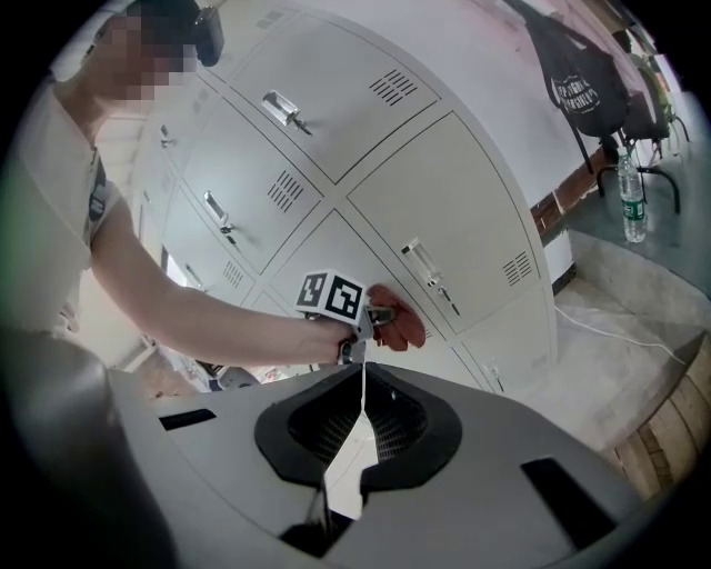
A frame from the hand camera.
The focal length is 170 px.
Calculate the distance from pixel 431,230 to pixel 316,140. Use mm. The distance is about 279mm.
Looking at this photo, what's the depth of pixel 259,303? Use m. Maybe 0.435m.
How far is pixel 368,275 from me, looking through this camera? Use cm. 35.5cm, roughly.
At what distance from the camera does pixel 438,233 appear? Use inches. 11.6in, roughly.
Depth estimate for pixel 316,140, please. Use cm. 25.5cm.
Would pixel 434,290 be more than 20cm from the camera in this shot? yes
